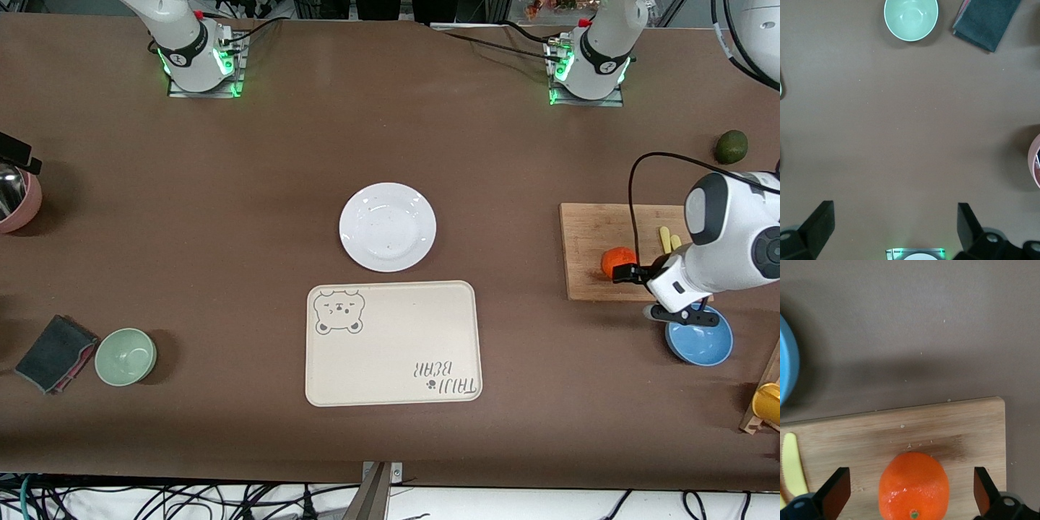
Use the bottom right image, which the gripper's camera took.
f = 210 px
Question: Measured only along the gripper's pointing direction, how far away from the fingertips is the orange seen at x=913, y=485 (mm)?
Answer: 22

